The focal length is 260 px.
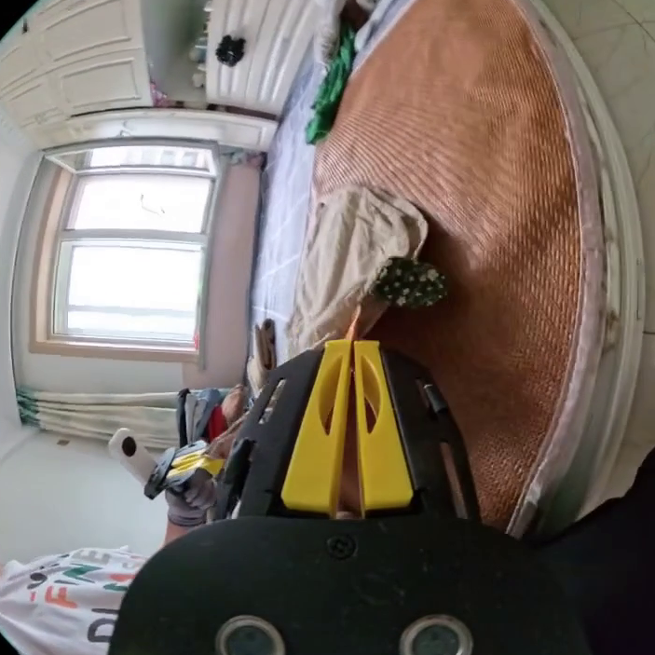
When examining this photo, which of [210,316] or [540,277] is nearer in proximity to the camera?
[540,277]

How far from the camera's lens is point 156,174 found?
262.4 cm

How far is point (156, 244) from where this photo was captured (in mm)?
2798

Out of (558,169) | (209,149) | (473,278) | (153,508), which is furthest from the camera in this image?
(209,149)

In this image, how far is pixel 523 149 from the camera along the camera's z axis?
6.41 inches

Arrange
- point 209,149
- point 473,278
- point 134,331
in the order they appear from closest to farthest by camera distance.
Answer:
1. point 473,278
2. point 209,149
3. point 134,331

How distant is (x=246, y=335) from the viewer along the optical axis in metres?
2.739

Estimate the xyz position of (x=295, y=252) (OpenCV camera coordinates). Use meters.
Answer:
(-0.129, -0.300, 1.030)

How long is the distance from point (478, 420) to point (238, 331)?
2.733 metres

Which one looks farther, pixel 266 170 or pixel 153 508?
pixel 266 170

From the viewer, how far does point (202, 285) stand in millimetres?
2572

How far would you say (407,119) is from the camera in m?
0.347

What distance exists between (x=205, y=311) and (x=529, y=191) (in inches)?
111.17

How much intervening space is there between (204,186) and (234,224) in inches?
33.59

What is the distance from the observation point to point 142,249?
2.754 meters

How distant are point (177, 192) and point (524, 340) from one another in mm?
3696

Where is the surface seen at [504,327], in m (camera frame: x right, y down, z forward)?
(0.145, -0.002, 0.185)

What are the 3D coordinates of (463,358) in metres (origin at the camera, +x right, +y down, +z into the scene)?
(0.127, 0.028, 0.223)

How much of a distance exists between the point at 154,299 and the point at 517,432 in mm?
3542

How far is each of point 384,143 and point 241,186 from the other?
2761mm

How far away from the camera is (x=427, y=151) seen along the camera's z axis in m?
0.298

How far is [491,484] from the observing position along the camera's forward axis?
0.170 metres

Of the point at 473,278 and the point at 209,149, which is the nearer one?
the point at 473,278
